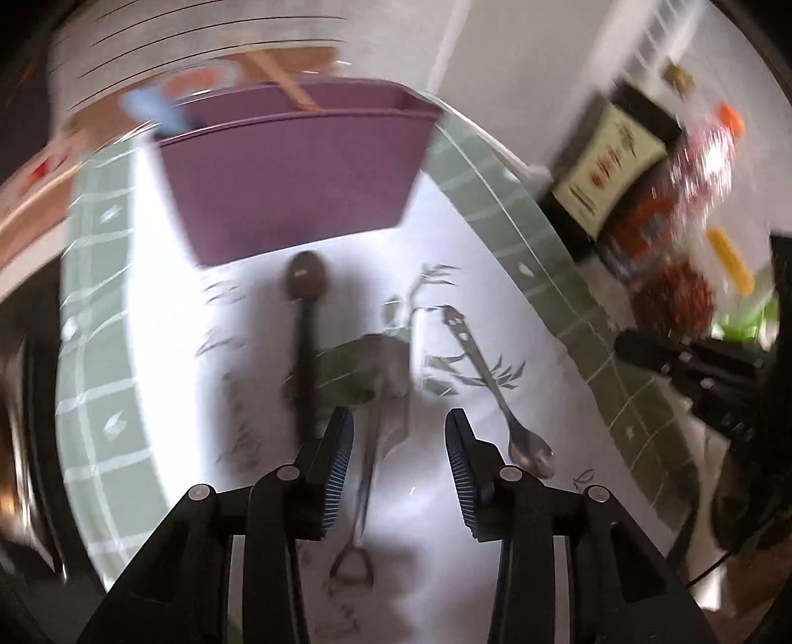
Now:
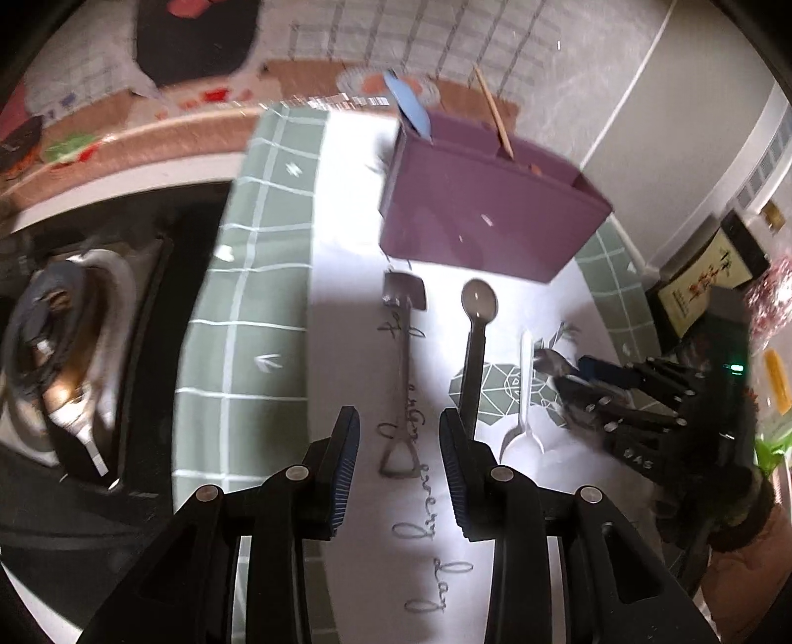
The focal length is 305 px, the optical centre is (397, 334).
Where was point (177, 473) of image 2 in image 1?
[89, 547]
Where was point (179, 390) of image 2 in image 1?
[65, 476]
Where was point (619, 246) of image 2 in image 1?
[488, 154]
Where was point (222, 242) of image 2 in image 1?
[65, 320]
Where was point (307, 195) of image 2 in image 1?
[126, 234]
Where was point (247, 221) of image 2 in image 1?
[80, 287]
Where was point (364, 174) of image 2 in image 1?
hidden
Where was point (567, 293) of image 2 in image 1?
[431, 228]
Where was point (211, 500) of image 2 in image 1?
on the gripper
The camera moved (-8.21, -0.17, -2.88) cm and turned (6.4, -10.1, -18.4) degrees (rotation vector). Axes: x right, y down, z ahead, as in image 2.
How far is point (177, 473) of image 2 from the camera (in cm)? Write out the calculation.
Same point in image 1: (89, 547)
Lens distortion: too large to triangulate
Estimated depth: about 11.8 cm
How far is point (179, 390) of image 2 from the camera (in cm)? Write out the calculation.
Same point in image 1: (65, 476)
Lens distortion: too large to triangulate
Estimated depth: about 14.1 cm
